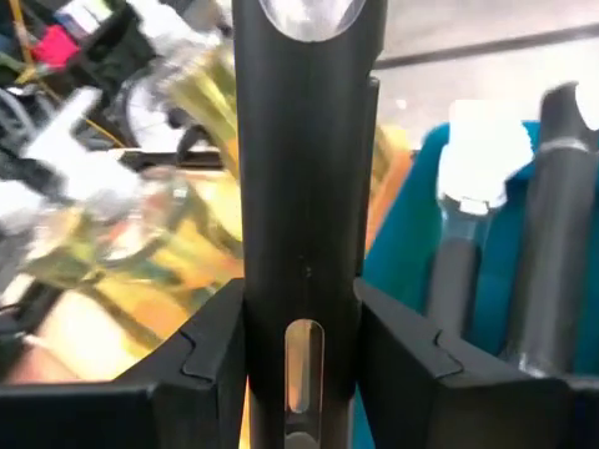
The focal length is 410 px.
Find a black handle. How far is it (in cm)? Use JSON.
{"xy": [457, 257], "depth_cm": 23.8}
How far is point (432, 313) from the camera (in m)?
0.227
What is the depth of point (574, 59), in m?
1.448
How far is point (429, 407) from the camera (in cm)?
6.0
